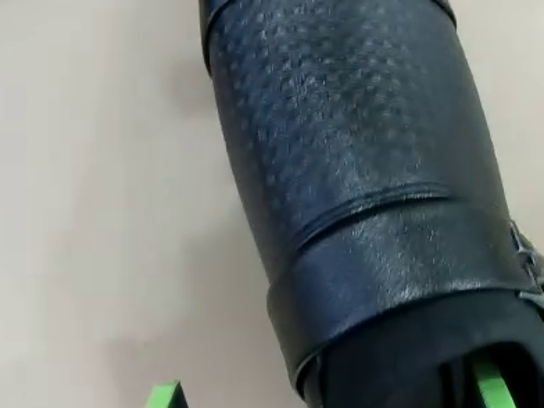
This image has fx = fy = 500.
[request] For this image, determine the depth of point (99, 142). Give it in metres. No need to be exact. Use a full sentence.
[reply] In camera coordinates, point (99, 142) has a depth of 0.18 m.
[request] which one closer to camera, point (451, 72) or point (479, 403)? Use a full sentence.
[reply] Depth-wise, of point (451, 72) and point (479, 403), the nearer is point (479, 403).
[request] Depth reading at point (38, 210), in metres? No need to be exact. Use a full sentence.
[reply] Point (38, 210) is at a depth of 0.18 m.
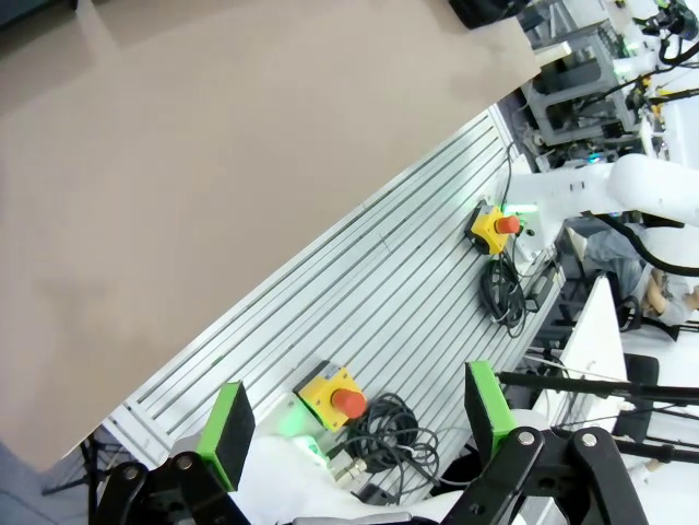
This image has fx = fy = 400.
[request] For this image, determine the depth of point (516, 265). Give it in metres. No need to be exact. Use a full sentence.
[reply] In camera coordinates, point (516, 265) has a depth of 0.92 m.
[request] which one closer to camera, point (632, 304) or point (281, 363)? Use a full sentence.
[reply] Depth-wise, of point (632, 304) and point (281, 363), the nearer is point (281, 363).
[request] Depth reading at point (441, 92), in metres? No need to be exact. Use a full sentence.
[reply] Point (441, 92) is at a depth of 0.60 m.
